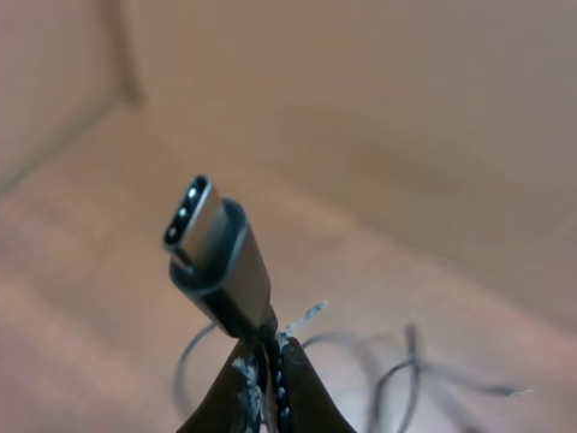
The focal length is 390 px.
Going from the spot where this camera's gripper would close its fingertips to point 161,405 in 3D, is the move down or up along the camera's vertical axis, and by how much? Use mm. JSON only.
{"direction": "down", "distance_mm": 200}

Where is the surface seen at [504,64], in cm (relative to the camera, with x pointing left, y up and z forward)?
(-21.1, 14.9, 38.6)

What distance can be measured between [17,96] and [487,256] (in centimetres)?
73.7

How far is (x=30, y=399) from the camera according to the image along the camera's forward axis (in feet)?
1.504

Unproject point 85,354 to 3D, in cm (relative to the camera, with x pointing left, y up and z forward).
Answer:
(26.4, -17.9, 49.7)

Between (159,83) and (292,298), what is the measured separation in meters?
0.423

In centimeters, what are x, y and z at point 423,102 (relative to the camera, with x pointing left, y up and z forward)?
(-15.5, 13.0, 45.2)

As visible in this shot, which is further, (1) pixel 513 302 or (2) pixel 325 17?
(1) pixel 513 302

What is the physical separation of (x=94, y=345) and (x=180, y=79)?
418 mm

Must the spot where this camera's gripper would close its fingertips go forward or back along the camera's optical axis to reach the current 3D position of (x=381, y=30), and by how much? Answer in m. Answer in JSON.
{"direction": "forward", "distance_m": 0.326}

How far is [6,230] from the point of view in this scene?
0.583 meters

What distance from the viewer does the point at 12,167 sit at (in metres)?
0.620

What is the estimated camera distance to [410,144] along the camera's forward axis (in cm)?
49.8

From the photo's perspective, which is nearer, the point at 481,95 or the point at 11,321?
the point at 481,95

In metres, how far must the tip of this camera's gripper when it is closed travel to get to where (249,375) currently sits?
0.025

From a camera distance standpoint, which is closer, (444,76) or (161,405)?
(444,76)

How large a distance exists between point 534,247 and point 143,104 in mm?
668

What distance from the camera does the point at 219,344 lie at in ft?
1.723

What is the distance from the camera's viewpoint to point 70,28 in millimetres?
608

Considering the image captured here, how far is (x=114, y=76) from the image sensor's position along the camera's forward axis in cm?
69.9

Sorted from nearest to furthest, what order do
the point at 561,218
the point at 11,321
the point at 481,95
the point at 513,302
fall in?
the point at 481,95
the point at 561,218
the point at 11,321
the point at 513,302

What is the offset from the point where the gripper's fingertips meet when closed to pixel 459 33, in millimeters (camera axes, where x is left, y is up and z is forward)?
(-172, 214, 291)

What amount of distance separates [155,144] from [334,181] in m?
0.348

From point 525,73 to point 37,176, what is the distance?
711 millimetres

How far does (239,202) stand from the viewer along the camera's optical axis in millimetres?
665

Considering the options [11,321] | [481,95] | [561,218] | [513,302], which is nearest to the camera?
[481,95]

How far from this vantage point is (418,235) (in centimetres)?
59.8
